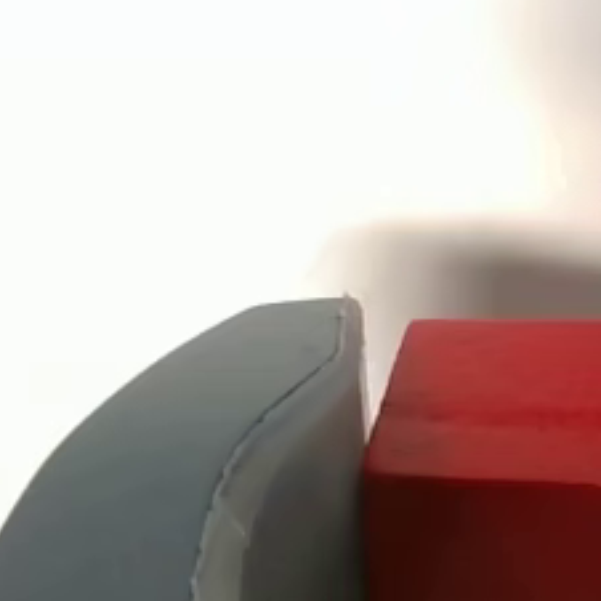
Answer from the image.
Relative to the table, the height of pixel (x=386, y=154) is 0.00 metres.
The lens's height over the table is 0.18 metres.
